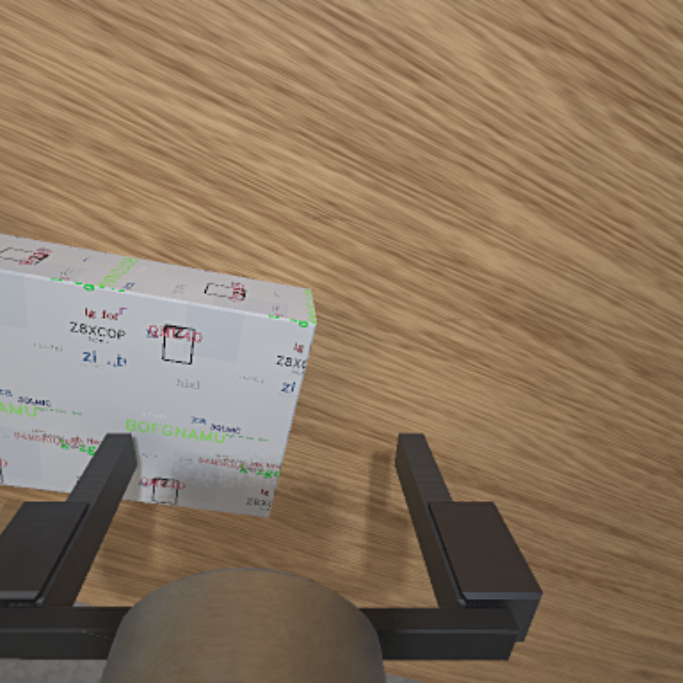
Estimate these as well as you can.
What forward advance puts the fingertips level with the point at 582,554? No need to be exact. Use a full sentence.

To be level with the point at 582,554, the gripper must still advance 48 mm.

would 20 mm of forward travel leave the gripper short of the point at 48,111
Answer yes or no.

Yes.

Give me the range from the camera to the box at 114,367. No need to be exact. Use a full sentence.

Along the camera's viewing axis, the box at 114,367 is 156 mm out.

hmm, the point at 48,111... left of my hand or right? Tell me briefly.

Measured against the claw, the point at 48,111 lies left.

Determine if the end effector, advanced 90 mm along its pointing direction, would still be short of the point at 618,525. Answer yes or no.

No.

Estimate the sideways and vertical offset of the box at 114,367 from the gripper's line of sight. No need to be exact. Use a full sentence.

To point right at the box at 114,367, I need to shift 54 mm left and 33 mm up.

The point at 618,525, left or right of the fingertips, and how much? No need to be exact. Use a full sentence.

The lateral offset of the point at 618,525 from the gripper fingertips is 198 mm right.

